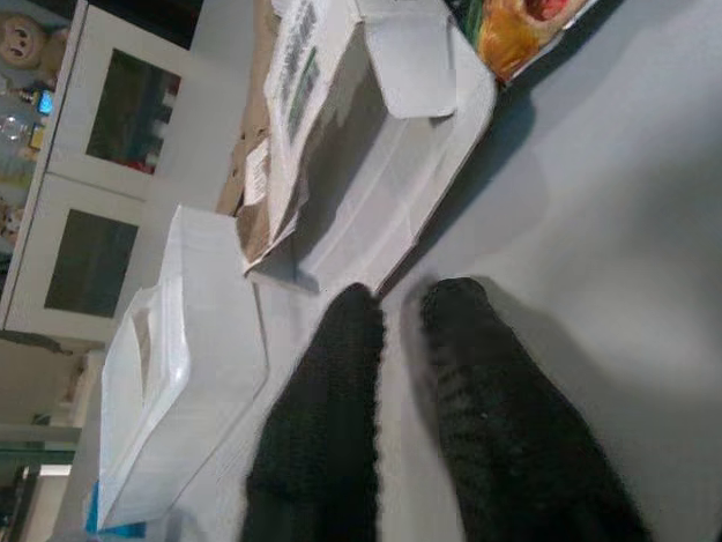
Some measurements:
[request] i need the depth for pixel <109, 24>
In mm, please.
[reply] 984
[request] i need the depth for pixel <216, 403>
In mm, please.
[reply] 184
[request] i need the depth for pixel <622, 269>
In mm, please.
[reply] 76
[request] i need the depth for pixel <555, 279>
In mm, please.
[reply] 85
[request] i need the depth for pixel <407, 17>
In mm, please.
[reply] 102
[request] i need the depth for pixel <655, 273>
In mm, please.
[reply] 71
